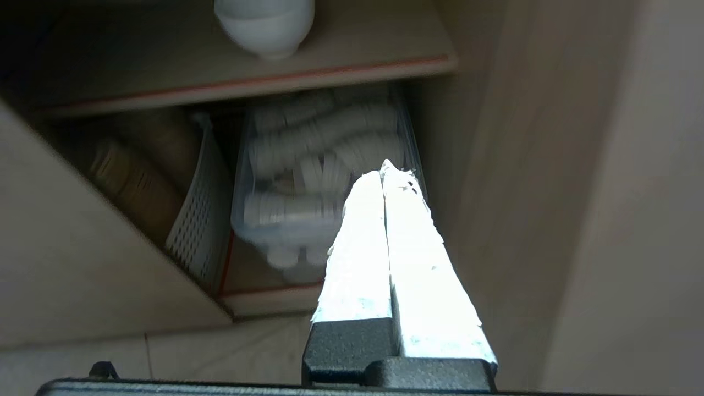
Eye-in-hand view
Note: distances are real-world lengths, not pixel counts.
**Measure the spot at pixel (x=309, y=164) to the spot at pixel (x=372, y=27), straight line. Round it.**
9in

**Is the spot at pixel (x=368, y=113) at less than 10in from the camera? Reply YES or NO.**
NO

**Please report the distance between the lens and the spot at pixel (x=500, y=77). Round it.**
12in

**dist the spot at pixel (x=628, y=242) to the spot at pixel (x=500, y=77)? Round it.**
6in

